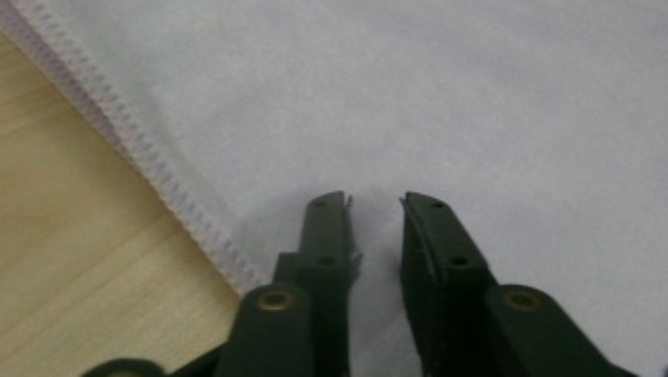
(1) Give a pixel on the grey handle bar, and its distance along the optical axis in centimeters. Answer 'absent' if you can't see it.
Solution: absent
(2) What's the range from the camera to the spot at (x=439, y=152)? (in centimeters)
Solution: ~13.2 centimeters
(3) Where in the image can you see the stitched hem? Answer 'absent' if you can't see it.
Solution: (x=154, y=177)
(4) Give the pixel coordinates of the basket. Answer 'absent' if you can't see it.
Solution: absent
